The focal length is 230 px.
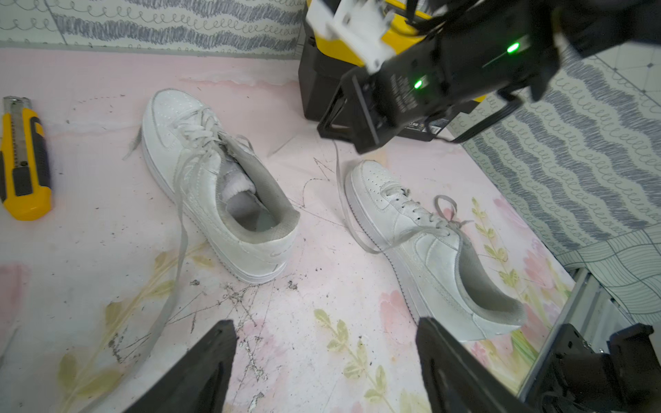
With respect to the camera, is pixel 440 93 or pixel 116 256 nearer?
pixel 440 93

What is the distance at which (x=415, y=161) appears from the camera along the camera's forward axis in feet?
1.700

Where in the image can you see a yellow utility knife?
[24, 160]

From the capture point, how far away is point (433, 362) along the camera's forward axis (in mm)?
85

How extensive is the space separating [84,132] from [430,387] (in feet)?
1.422

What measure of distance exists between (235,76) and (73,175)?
0.292 meters

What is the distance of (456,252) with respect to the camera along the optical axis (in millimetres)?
274

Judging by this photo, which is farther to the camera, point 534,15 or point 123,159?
point 123,159

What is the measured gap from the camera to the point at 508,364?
34.8cm

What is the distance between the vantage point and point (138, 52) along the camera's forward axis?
399mm

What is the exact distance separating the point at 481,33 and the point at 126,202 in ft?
1.219

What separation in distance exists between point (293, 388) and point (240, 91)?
1.445 feet

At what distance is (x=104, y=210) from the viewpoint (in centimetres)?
26.3

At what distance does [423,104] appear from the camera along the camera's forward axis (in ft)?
0.600

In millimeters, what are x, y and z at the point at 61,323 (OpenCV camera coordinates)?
(-238, 103, 208)

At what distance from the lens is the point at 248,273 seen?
0.797ft

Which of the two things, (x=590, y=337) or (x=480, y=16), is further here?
(x=590, y=337)

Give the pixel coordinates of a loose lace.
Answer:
(182, 251)

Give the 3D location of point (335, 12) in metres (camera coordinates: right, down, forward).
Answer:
(0.008, -0.151, 0.199)
